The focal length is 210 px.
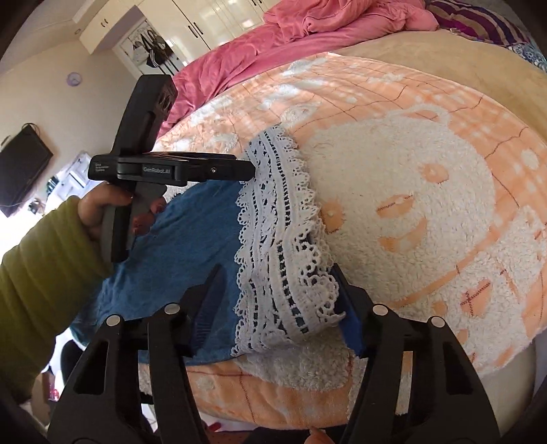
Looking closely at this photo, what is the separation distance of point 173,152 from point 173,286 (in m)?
0.13

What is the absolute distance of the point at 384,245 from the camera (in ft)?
0.38

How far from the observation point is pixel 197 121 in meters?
0.54

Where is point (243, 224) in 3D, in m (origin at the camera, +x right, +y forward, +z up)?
(-0.023, 0.169, -0.006)

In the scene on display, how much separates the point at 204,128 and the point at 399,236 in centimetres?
47.6

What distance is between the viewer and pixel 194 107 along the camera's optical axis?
2.456 feet

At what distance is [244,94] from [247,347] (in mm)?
555

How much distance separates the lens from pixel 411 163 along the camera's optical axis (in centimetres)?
13.8

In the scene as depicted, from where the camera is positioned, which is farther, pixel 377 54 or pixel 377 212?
pixel 377 54

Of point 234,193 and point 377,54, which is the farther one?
point 377,54

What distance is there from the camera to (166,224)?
240mm

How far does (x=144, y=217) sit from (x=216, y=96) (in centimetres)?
74.7

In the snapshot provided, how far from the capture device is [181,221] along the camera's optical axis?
22.7cm

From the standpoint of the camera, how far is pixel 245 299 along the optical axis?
120 mm

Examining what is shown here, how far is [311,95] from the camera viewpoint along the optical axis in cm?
29.5

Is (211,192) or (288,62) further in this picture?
(288,62)

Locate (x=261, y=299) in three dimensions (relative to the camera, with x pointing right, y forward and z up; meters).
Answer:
(-0.006, 0.105, -0.043)
